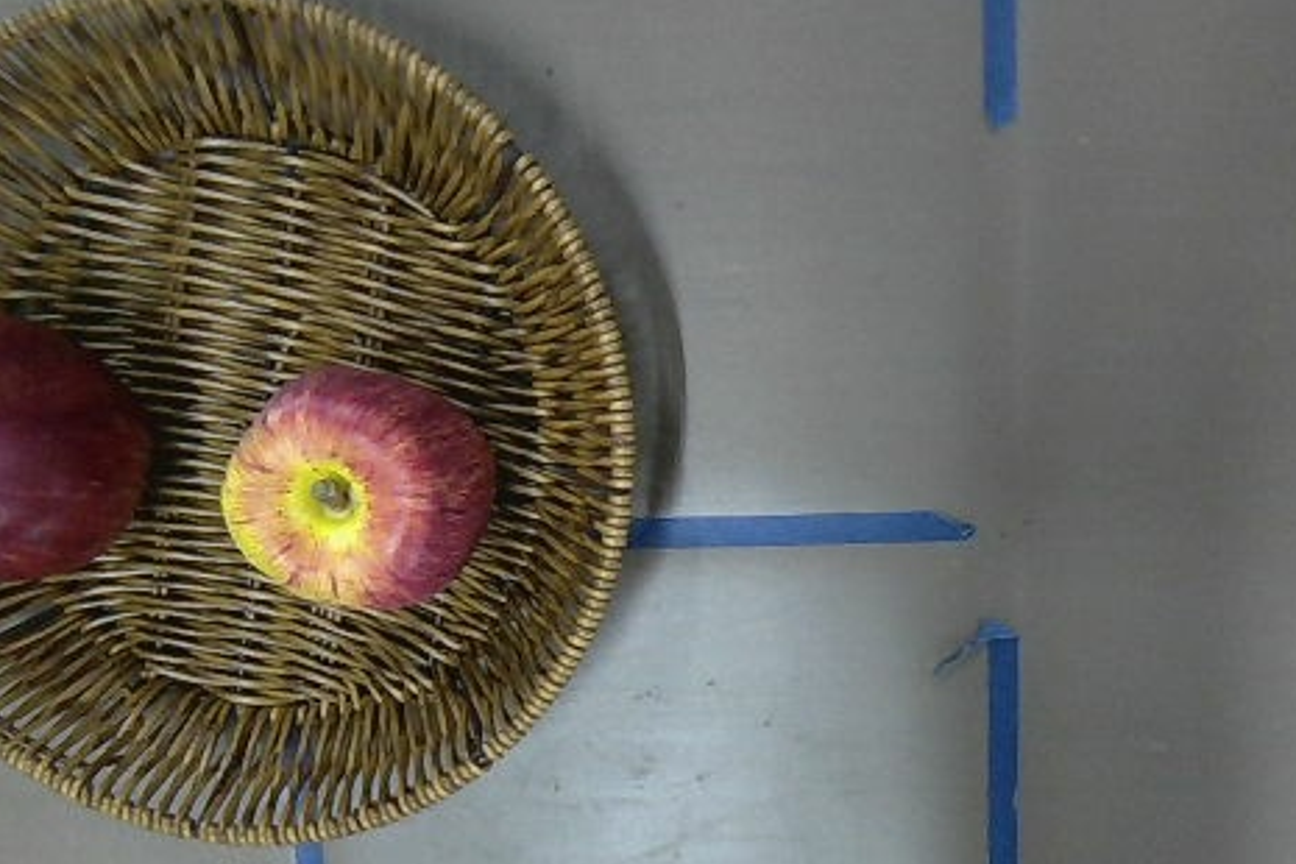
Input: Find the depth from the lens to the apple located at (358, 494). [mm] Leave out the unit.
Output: 347
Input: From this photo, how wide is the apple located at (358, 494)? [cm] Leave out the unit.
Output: 6.5
